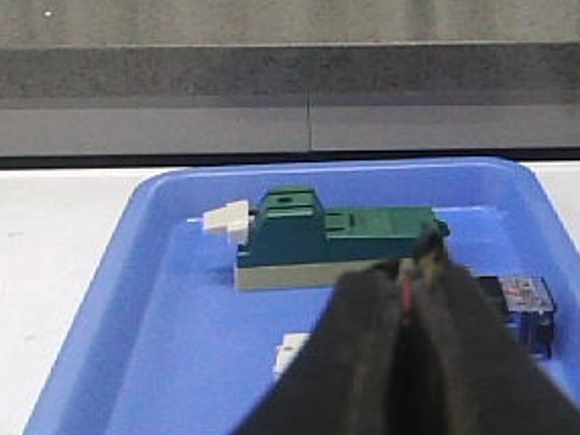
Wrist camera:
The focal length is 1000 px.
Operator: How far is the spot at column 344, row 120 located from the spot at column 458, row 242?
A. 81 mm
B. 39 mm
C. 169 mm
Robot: C
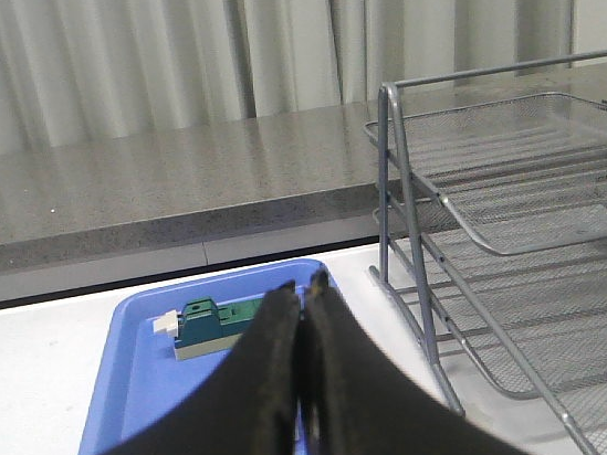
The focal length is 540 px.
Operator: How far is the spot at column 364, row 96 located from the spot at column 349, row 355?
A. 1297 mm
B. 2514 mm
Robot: A
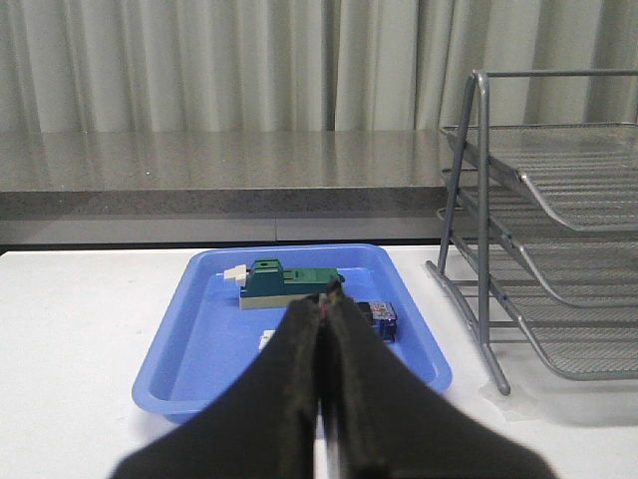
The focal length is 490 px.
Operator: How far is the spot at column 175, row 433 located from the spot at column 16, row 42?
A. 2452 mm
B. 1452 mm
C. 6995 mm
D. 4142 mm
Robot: B
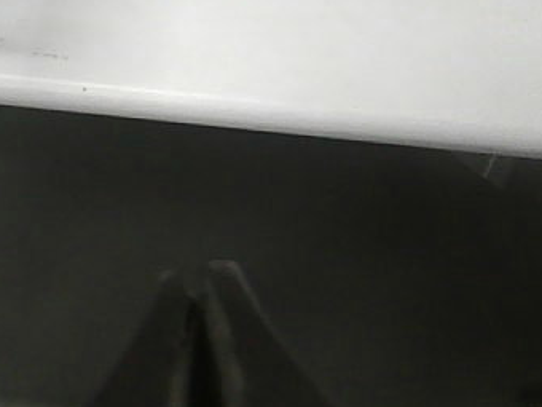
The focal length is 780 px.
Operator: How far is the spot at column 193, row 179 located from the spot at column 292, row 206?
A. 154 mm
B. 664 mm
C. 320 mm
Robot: A
